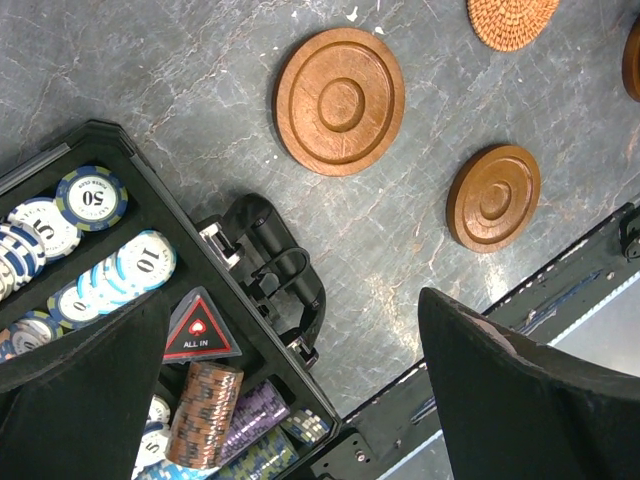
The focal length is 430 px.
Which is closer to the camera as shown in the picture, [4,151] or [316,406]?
[4,151]

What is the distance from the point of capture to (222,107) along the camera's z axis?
30.5 centimetres

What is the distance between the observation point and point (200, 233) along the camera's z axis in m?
0.280

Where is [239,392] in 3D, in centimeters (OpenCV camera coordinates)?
(-6.0, 11.2, 31.4)

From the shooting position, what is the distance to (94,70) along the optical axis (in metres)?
0.263

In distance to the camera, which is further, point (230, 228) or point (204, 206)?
point (204, 206)

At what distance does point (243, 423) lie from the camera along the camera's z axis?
1.104 ft

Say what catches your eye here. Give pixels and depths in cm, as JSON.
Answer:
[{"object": "chip case", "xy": [101, 135], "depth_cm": 23.4}]

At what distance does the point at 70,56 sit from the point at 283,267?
203 mm

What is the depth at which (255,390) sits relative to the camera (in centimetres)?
34.0

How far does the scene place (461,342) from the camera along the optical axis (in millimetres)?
110

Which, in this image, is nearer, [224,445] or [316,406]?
[224,445]

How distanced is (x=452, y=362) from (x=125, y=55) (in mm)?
266

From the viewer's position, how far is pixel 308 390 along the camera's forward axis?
365 mm

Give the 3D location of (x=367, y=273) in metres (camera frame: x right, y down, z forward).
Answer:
(0.044, 0.032, 0.414)

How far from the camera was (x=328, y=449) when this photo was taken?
0.473m

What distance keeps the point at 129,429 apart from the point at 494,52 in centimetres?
40.3

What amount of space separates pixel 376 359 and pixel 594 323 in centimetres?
35.0
